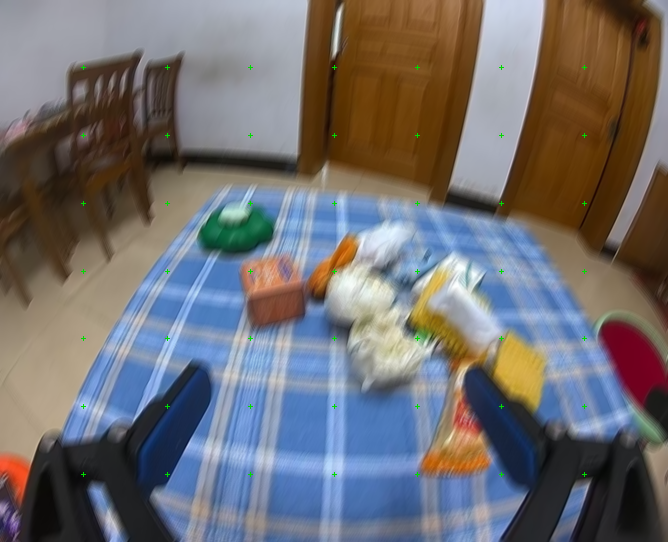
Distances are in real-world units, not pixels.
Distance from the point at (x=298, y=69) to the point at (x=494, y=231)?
165.0 centimetres
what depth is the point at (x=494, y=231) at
45.0 centimetres
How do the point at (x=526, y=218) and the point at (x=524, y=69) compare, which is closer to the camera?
the point at (x=524, y=69)
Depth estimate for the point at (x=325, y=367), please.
23.6 centimetres
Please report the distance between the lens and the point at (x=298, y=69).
151.7 centimetres
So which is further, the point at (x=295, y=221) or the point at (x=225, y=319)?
the point at (x=295, y=221)
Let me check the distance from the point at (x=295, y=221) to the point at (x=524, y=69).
170.3 centimetres
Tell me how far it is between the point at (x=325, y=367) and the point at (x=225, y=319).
10.6 centimetres
